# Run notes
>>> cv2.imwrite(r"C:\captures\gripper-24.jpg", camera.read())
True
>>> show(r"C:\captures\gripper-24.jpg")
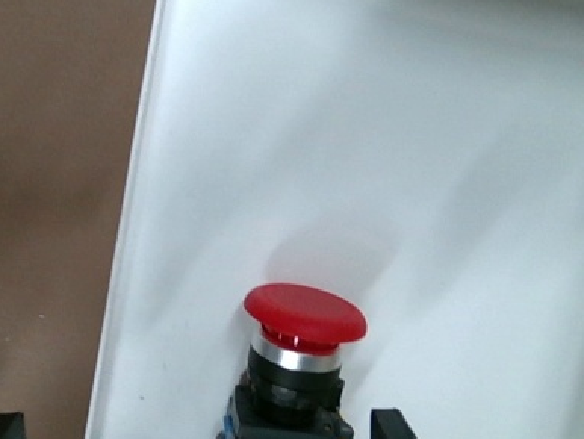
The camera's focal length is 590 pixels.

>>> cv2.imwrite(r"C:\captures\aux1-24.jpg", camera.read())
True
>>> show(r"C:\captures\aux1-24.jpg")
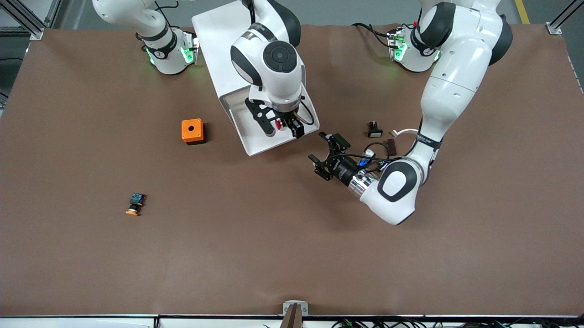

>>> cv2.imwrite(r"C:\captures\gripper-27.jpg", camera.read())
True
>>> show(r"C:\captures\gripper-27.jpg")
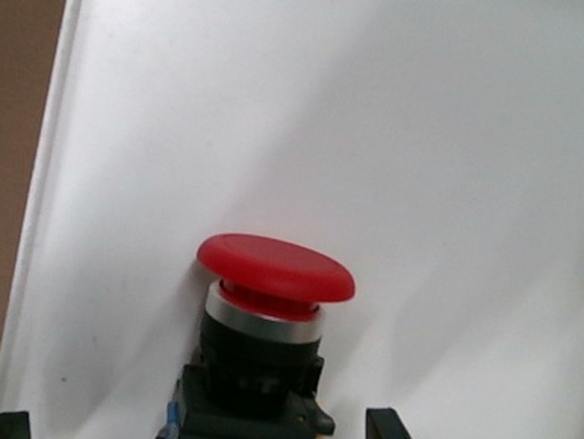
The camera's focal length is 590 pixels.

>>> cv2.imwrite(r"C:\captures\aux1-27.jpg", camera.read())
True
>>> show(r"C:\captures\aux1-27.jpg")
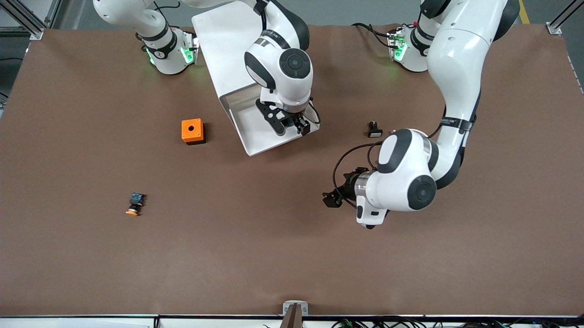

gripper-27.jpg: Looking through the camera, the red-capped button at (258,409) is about 0.138 m away.
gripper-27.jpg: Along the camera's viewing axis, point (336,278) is 0.144 m out.
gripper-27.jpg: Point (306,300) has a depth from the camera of 0.138 m.
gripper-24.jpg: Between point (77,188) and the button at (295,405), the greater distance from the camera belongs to point (77,188).
